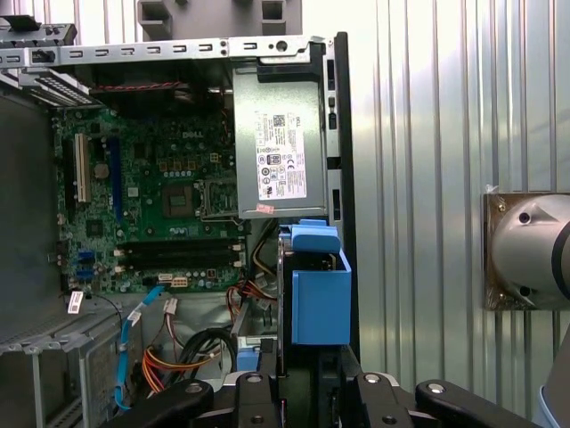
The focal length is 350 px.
> in this photo, which way does the green motherboard seen at [147, 191] have to slide to end up at the white sticker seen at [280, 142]: right or left?
right
> With the gripper camera view in mind, would the white sticker be wider than 6 centimeters? Reply YES or NO.
NO
